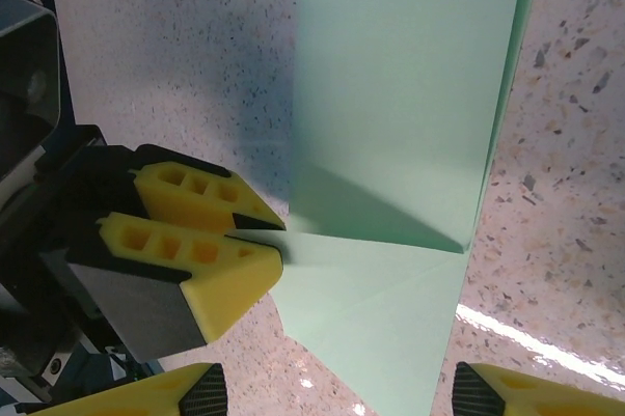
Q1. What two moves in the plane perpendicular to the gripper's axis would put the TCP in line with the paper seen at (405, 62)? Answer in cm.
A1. Go 2.2 cm to the right and 6.3 cm up.

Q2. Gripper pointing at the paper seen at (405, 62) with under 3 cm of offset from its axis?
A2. no

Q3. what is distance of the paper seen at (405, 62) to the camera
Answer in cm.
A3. Looks like 13.4 cm.

